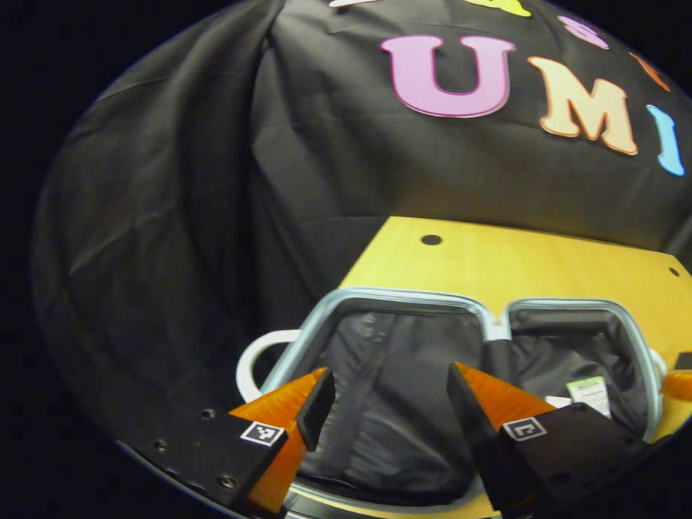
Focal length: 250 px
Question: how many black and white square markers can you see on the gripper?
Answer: two

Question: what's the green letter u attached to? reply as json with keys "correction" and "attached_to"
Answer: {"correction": "the letter u is purple, not green", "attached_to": "black fabric"}

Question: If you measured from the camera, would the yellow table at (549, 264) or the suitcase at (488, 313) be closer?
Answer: the suitcase

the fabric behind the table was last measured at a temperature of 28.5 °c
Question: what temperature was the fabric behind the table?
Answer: 28.5 °c

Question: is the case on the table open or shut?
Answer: open

